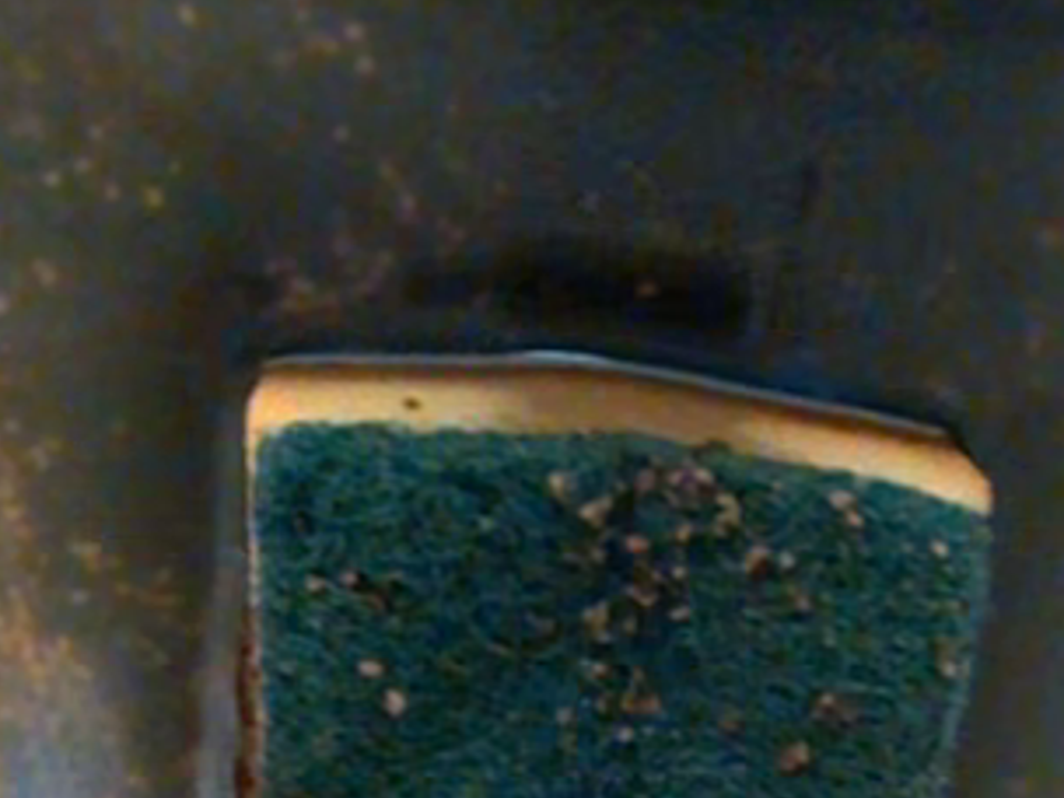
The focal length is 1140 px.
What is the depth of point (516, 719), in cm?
7.6
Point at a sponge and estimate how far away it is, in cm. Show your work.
Location: (617, 586)
Edge pixels: (253, 747), (946, 761)
Size in pixels = √((946 - 253)² + (761 - 747)²) = 693 px
True size ≈ 4.7 cm
Distance from the camera = focal length · true size / size in pixels = 1140 · 4.7 / 693 = 7.7 cm
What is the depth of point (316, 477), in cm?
7.4
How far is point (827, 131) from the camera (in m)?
0.094
